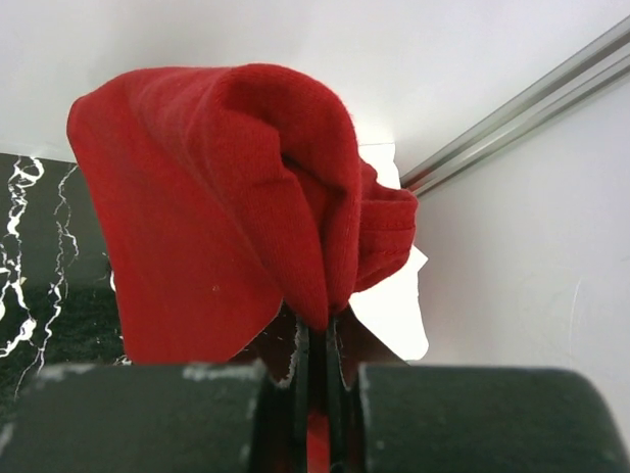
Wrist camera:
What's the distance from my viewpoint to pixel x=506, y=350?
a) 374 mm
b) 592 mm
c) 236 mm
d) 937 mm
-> a
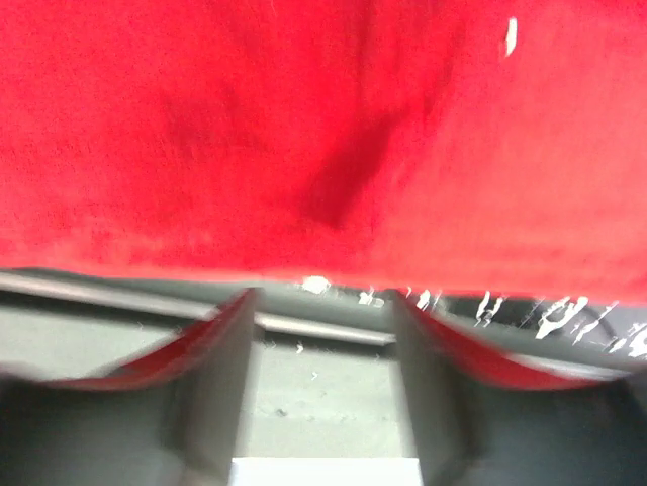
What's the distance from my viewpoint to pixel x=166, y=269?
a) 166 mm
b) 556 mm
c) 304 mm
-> a
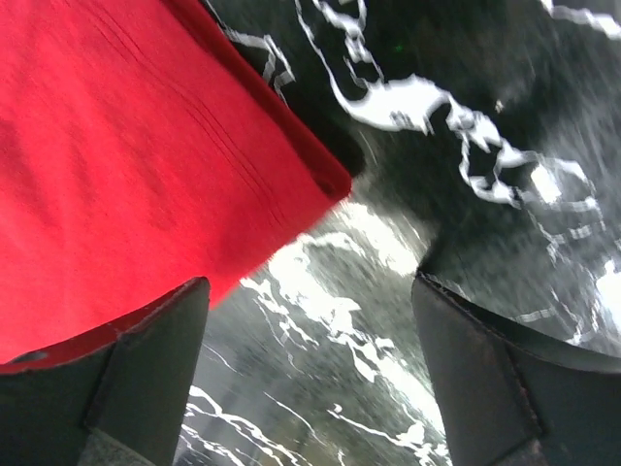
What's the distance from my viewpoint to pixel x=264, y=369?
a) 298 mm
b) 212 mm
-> b
